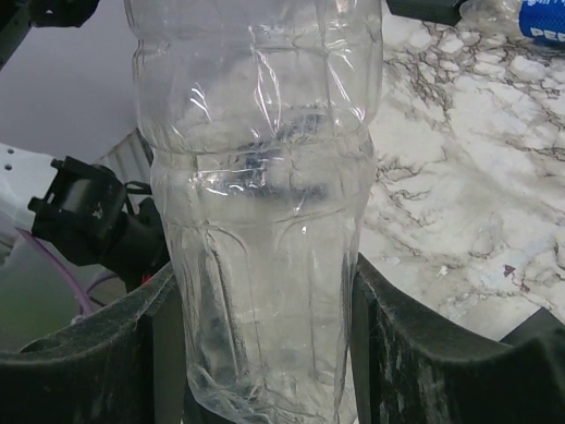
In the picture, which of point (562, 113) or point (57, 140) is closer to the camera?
point (562, 113)

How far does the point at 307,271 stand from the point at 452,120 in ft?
1.07

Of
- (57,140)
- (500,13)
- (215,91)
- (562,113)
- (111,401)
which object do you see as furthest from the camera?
(57,140)

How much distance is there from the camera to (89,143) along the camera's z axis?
70.4 centimetres

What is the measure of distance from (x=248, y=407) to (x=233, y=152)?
0.08m

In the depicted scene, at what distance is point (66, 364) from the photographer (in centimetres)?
6.3

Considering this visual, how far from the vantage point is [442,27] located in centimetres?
47.3

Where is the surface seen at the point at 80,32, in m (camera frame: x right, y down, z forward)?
(-0.287, -0.255, 0.602)

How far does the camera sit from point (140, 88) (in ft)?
0.41

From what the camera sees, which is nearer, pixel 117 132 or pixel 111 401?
pixel 111 401

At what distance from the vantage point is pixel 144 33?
4.77 inches

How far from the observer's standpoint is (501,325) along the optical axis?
0.29m

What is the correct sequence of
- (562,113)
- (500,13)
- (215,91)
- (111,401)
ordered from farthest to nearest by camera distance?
(500,13) > (562,113) > (215,91) > (111,401)

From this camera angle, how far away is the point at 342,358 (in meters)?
0.14

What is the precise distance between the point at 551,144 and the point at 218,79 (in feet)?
1.04

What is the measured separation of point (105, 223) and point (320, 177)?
0.34 m

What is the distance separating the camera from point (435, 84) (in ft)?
1.42

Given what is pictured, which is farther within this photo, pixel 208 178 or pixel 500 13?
pixel 500 13

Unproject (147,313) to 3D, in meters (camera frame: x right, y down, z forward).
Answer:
(-0.030, 0.023, 0.096)

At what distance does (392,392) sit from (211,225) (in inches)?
2.60

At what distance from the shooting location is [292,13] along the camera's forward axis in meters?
0.12

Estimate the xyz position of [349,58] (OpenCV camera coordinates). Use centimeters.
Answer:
(2.0, -4.6, 12.7)

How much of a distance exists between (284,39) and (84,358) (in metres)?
0.10
